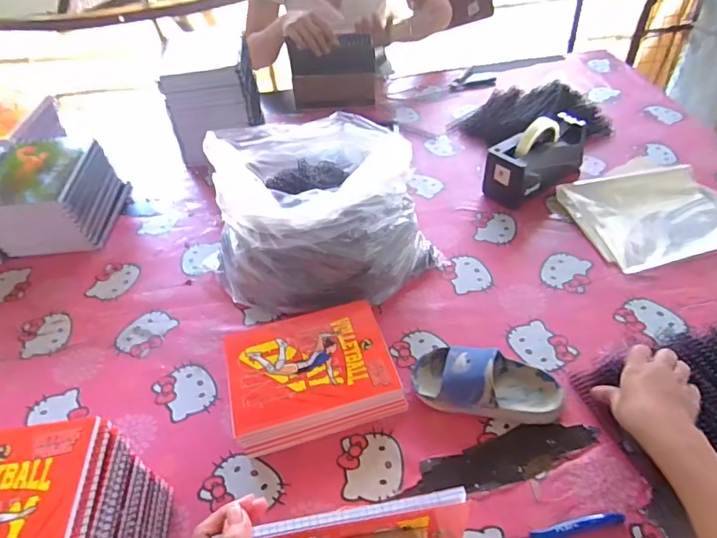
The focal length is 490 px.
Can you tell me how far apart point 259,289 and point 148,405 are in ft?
0.678

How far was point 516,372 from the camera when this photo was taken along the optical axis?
0.611 m

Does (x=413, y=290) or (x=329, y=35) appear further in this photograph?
(x=329, y=35)

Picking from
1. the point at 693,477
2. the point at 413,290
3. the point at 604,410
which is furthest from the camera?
the point at 413,290

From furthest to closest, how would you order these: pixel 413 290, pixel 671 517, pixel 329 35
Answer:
pixel 329 35 → pixel 413 290 → pixel 671 517

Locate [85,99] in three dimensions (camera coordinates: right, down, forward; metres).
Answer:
(-0.997, -0.618, 1.775)

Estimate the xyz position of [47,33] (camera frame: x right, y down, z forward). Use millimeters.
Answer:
(-1057, -800, 1653)

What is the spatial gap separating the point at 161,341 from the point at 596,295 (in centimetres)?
63.5

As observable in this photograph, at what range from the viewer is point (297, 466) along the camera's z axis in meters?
0.562

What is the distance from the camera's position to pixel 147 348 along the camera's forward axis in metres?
0.694

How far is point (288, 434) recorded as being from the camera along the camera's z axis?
0.558 m

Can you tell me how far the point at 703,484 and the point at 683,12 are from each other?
2217mm

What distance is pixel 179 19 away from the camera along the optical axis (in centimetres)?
164.0

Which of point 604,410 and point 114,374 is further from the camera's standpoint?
point 114,374

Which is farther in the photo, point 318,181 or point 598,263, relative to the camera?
point 598,263

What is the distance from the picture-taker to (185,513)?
52.9 centimetres

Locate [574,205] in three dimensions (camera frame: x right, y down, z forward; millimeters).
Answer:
(377, -111, 850)

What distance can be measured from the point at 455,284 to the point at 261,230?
30.7 cm

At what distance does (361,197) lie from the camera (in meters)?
0.642

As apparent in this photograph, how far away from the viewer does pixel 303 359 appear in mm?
611

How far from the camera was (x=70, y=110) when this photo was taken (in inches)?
69.40

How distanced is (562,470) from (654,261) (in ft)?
1.224

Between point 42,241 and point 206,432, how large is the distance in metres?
0.498
